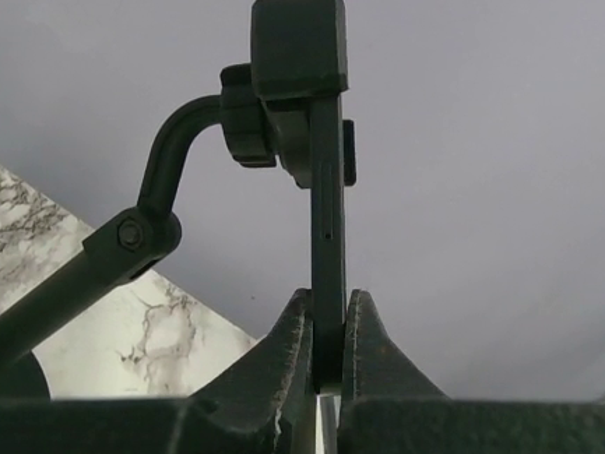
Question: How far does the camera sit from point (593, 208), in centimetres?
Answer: I'd estimate 45.8 centimetres.

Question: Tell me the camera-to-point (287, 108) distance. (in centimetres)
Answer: Maybe 13.6 centimetres.

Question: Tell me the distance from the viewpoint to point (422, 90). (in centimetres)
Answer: About 38.5 centimetres.

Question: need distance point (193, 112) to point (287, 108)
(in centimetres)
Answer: Roughly 5.3 centimetres in a straight line.

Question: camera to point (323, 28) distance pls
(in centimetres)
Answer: Looks like 13.0 centimetres.

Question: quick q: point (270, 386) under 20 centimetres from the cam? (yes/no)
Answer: Yes.

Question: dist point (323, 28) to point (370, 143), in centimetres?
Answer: Roughly 28.3 centimetres.

